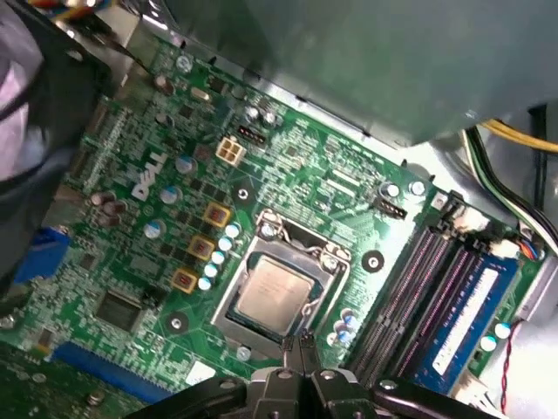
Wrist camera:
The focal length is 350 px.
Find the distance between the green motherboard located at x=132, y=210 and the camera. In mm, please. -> 176
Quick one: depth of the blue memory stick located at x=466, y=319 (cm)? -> 15.9
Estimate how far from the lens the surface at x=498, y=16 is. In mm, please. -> 67
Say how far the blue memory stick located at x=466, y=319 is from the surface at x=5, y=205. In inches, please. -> 7.6
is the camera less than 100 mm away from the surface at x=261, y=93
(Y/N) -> N
